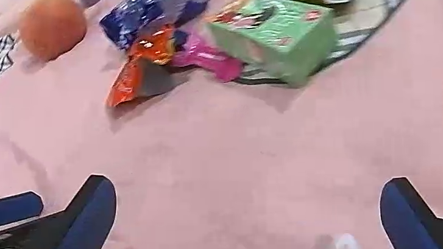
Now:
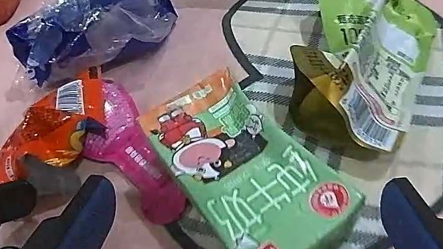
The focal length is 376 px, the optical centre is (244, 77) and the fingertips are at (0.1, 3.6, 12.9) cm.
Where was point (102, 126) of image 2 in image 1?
[183, 42]
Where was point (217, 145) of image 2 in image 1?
[251, 18]
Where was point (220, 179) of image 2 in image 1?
[257, 27]
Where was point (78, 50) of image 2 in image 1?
[155, 15]
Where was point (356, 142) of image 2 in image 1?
[325, 1]
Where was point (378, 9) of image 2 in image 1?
out of view
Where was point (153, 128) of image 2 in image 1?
[216, 19]
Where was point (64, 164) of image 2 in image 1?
[164, 63]
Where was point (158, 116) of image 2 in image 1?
[215, 16]
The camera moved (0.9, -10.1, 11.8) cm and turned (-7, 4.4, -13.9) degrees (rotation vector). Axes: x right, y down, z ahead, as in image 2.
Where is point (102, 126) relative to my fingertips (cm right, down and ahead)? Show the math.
In image 1: (183, 42)
Lens distortion: small
Corrected for the turn = (183, 42) rotated by (7, -4.4, 13.9) degrees = (168, -23)
Parallax in y = -23 - 126 = -149 px
Pixels from centre = -23 - 77 = -100 px
Depth = (focal length * move down - pixels from centre * move ahead) / parallax = (376 * (-10.1) - (-100) * 11.8) / (-149) = (-3797.6 - (-1180)) / (-149) = -2617.6 / (-149) = 17.6 cm
Right of the camera ~ -7.1 cm
Down from the camera ~ 2.5 cm
Offset = (right, down, depth) - fingertips = (-7.1, 2.5, 17.6) - (0.1, 3.6, 12.9) = (-7.2, -1.1, 4.7) cm
Between the fingers? no
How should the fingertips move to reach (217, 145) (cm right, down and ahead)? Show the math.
In image 1: (251, 18)
Lens distortion: small
Corrected for the turn = (251, 18) rotated by (7, -4.4, 13.9) degrees = (242, -30)
Parallax in y = -30 - 145 = -175 px
Pixels from centre = -30 - 77 = -107 px
Depth = (focal length * move down - pixels from centre * move ahead) / parallax = (376 * (-10.1) - (-107) * 11.8) / (-175) = (-3797.6 - (-1262.6)) / (-175) = -2535 / (-175) = 14.5 cm
Right of the camera = (x - centre x) * depth / focal length = (217 - 244) * 14.5 / 376 = -1.0 cm
Down from the camera = (y - centre y) * depth / focal length = (145 - 77) * 14.5 / 376 = 2.6 cm
Offset = (right, down, depth) - fingertips = (-1.0, 2.6, 14.5) - (0.1, 3.6, 12.9) = (-1.1, -1.0, 1.6) cm
Between the fingers? no
